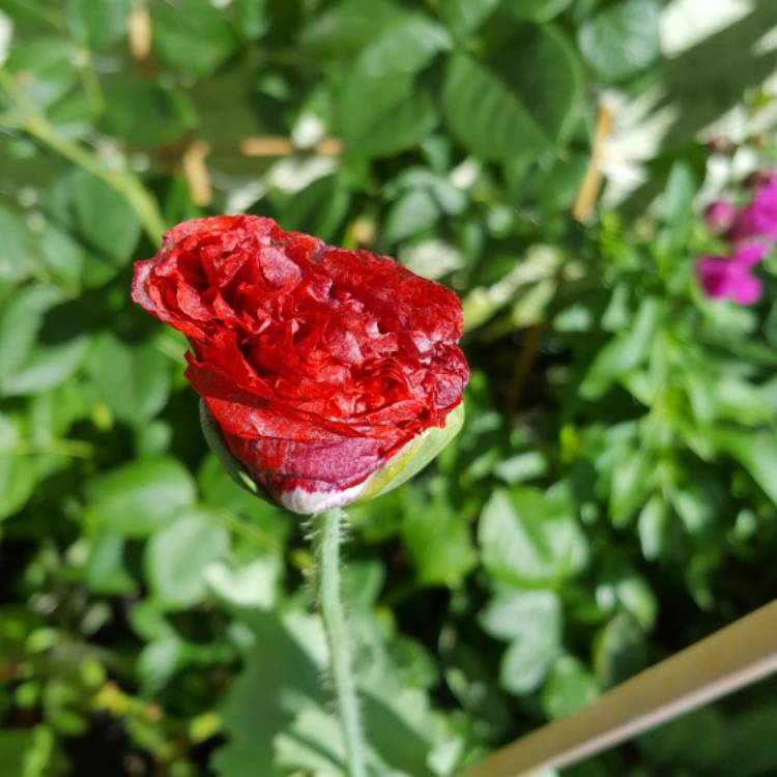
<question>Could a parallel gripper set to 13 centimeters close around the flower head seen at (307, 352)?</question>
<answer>Yes.</answer>
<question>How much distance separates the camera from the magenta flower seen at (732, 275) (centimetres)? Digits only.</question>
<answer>37.9</answer>
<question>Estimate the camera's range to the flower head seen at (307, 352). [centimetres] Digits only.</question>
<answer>21.8</answer>
